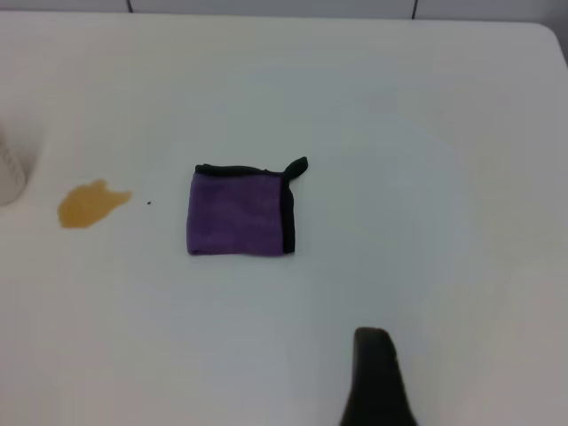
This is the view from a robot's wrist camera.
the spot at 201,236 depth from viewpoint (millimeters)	559
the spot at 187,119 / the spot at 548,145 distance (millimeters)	428
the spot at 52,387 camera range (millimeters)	489
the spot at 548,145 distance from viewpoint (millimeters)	634
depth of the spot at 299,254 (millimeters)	559
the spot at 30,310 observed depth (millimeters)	530
